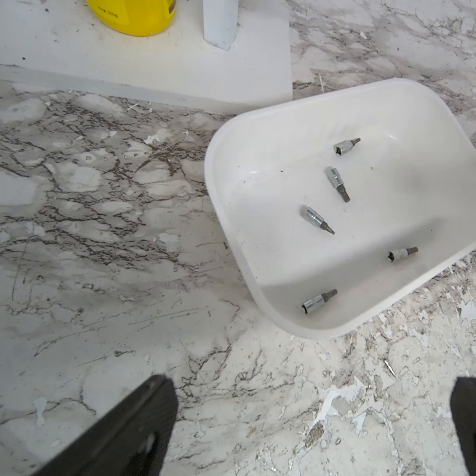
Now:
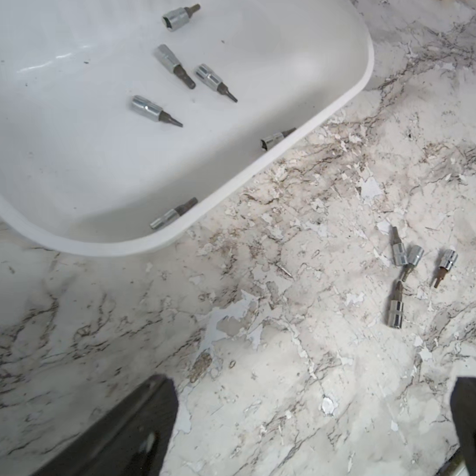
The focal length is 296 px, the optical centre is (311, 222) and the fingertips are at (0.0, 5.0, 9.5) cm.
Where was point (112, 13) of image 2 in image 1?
[308, 141]
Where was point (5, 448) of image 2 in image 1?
[178, 453]
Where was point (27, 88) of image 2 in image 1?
[244, 184]
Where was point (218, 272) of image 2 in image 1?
[340, 354]
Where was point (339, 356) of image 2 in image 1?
[424, 466]
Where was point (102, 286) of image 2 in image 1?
[260, 342]
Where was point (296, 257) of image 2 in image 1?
[400, 359]
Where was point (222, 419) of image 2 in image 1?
out of view
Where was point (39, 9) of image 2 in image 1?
[273, 140]
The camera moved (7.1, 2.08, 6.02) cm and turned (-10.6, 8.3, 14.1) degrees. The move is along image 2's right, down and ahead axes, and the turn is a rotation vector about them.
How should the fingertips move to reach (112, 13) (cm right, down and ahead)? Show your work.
Same point in image 1: (308, 141)
Lens distortion: small
Without the rotation = (308, 141) rotated by (10.6, -8.3, -14.1) degrees = (235, 86)
Disparity in x = 235 − 112 = 123 px
Pixels from centre = 235 − 311 = -76 px
Depth = (focal length × move right − pixels from centre × move ahead) / disparity = (296 × 7.1 − (-76) × 6.02) / 123 = (2101.6 − (-457.52)) / 123 = 2559.12 / 123 = 20.8 cm
Right of the camera ≈ -14.1 cm
Down from the camera ≈ -13.8 cm
From the fingertips = (right, down, depth) − fingertips = (-14.1, -13.8, 20.8) − (0.0, 5.0, 9.5) = (-14.1, -18.8, 11.3) cm
Between the fingers? no
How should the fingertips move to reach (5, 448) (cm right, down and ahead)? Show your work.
Same point in image 1: (178, 453)
Lens distortion: small
Without the rotation = (178, 453) rotated by (10.6, -8.3, -14.1) degrees = (196, 413)
Disparity in x = 196 − 5 = 191 px
Pixels from centre = 196 − 311 = -115 px
Depth = (focal length × move right − pixels from centre × move ahead) / disparity = (296 × 7.1 − (-115) × 6.02) / 191 = (2101.6 − (-692.3)) / 191 = 2793.9 / 191 = 14.6 cm
Right of the camera ≈ -15.2 cm
Down from the camera ≈ 10.4 cm
From the fingertips = (right, down, depth) − fingertips = (-15.2, 10.4, 14.6) − (0.0, 5.0, 9.5) = (-15.2, 5.4, 5.1) cm
Between the fingers? no
